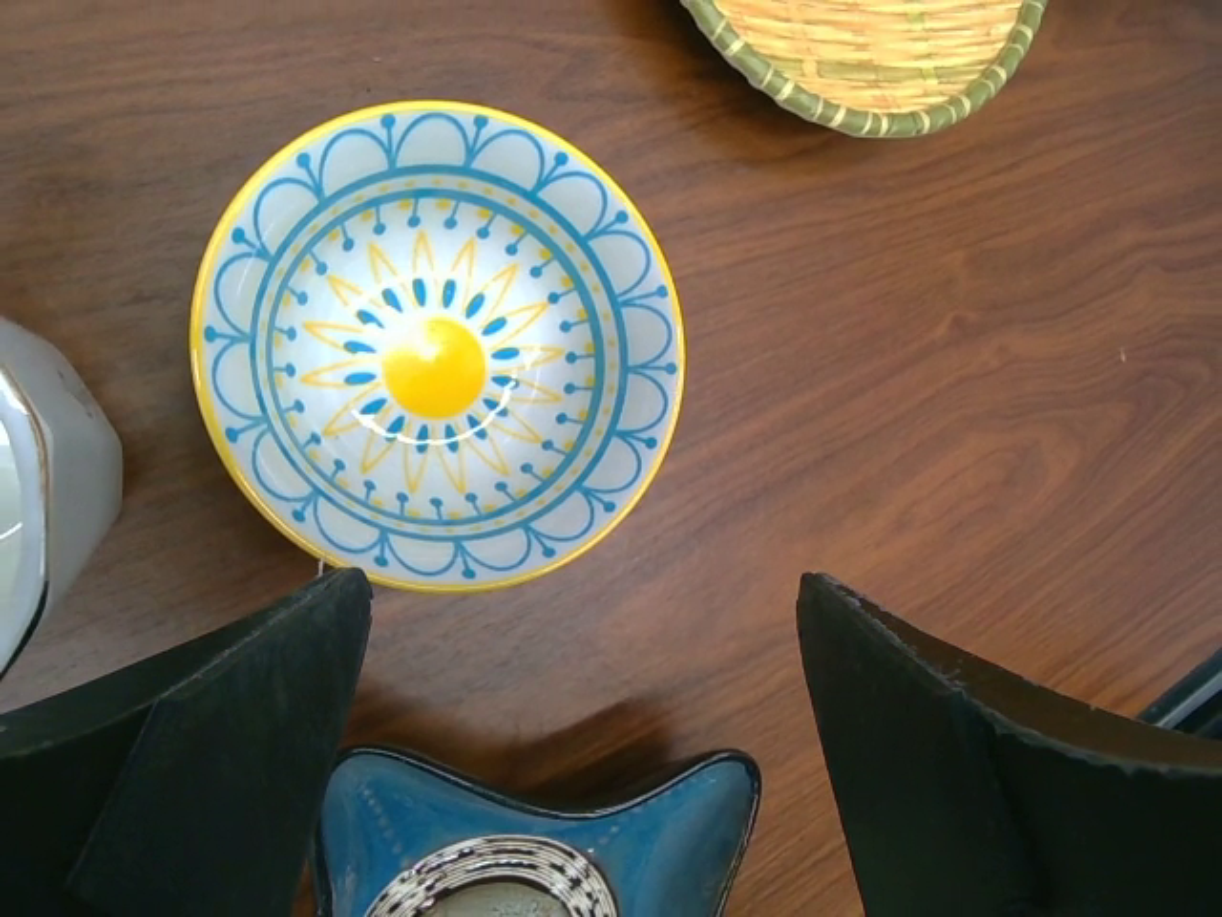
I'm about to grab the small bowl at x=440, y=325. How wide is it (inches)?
4.8 inches wide.
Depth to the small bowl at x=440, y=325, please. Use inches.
Roughly 8.8 inches.
